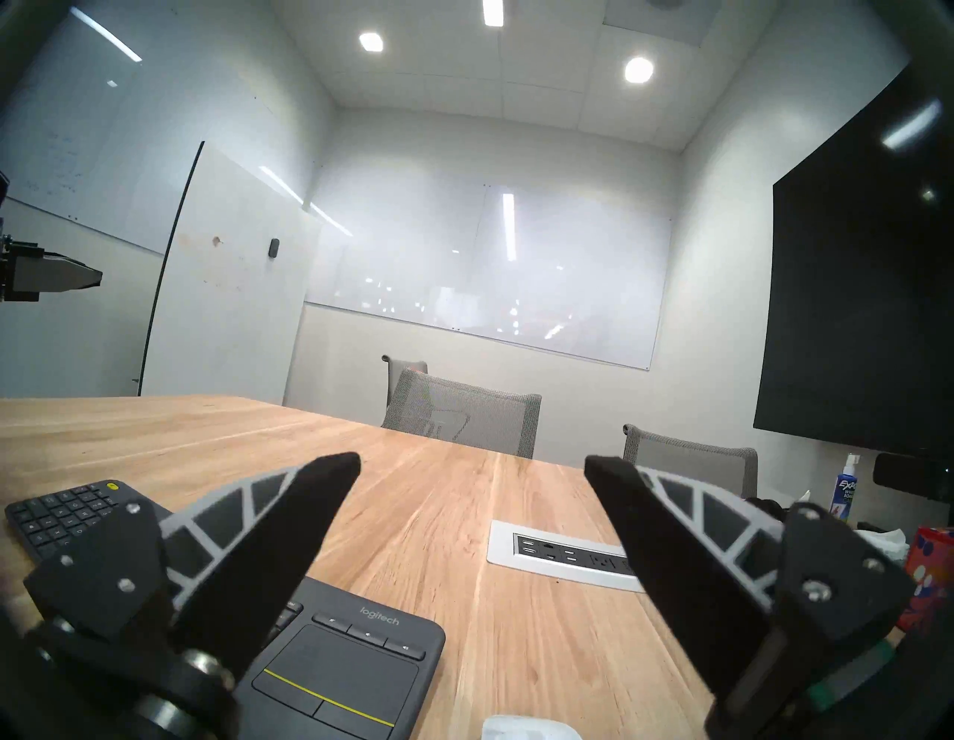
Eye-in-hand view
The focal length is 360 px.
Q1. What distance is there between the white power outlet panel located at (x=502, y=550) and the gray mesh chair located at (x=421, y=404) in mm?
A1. 735 millimetres or so.

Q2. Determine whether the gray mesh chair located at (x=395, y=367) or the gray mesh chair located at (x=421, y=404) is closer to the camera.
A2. The gray mesh chair located at (x=421, y=404) is closest.

